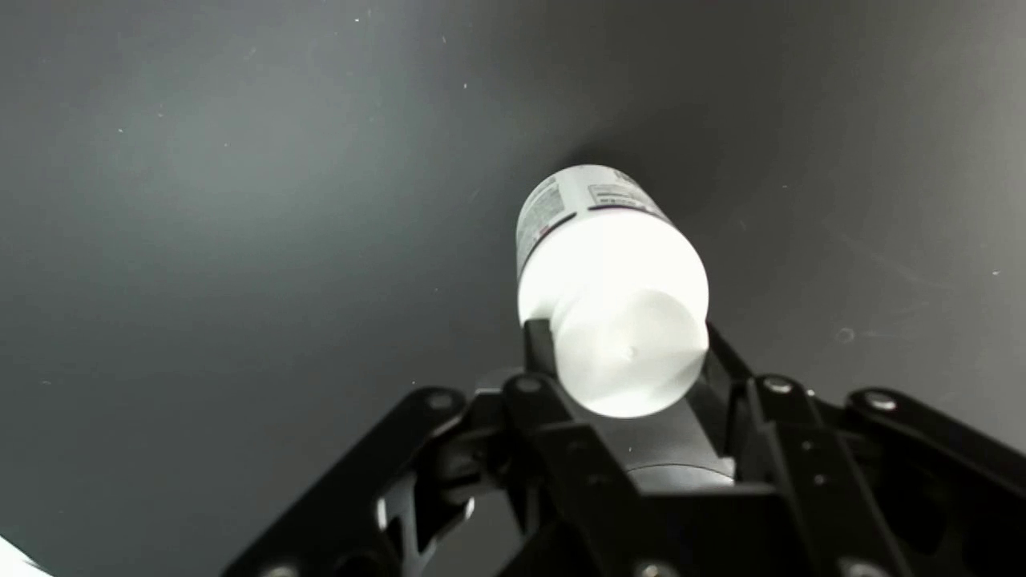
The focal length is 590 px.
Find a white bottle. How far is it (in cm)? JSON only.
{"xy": [614, 283], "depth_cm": 15.4}
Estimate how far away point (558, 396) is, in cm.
12.3
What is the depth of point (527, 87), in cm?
26.1
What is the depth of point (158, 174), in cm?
27.6
